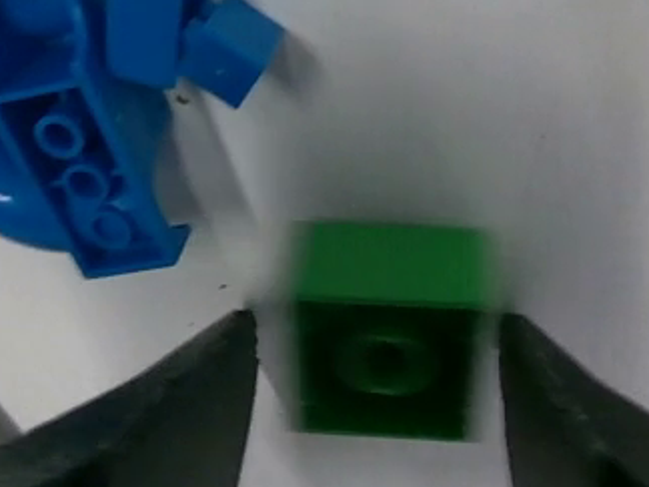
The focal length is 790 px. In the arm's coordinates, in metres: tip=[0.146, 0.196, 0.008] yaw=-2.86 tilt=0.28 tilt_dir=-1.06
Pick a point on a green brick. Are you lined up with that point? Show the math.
Green brick: pixel (393, 329)
Where the gripper would land: (374, 330)
Gap right in the image ≈ 0.005 m
Gap up in the image ≈ 0.014 m
Image right, in the arm's axes = (cos(yaw), sin(yaw)) = (cos(-2.86), sin(-2.86)) = (-0.961, -0.278)
Image up, in the arm's axes = (-sin(yaw), cos(yaw)) = (0.278, -0.961)
Move = gap right · image right + gap up · image up = 0.005 · (-0.961, -0.278) + 0.014 · (0.278, -0.961) = (-0.001, -0.015) m
Goal = tip + move = (0.146, 0.196) + (-0.001, -0.015) = (0.145, 0.181) m
Distance to move = √((-0.001)² + (-0.015)²) = 0.015 m
Lined up (within 0.02 m)? 0.015 < 0.02, so yes
